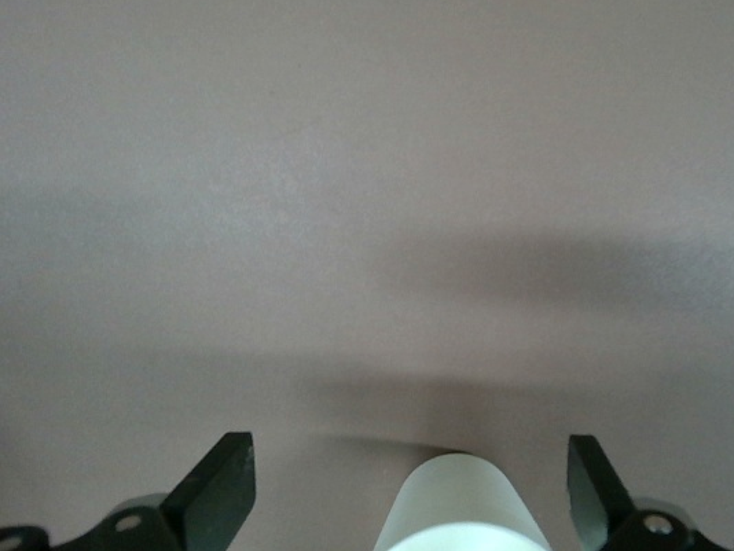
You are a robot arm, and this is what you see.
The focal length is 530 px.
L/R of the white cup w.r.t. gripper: right
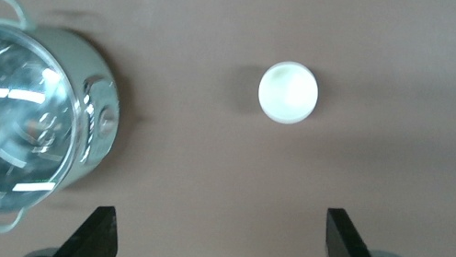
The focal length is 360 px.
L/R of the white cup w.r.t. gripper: right
